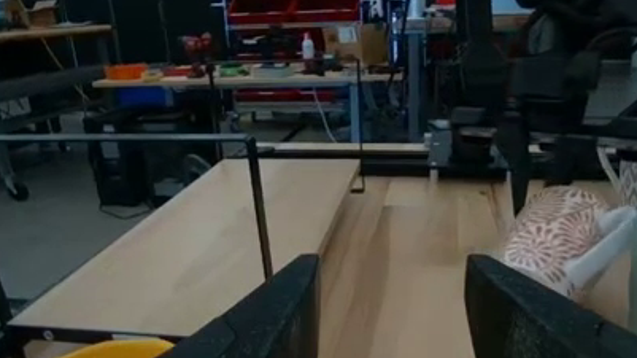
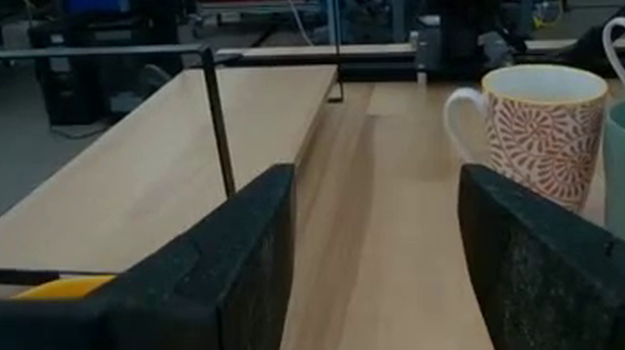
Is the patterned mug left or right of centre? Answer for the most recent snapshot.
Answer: Right.
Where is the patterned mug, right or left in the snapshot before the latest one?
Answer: Right.
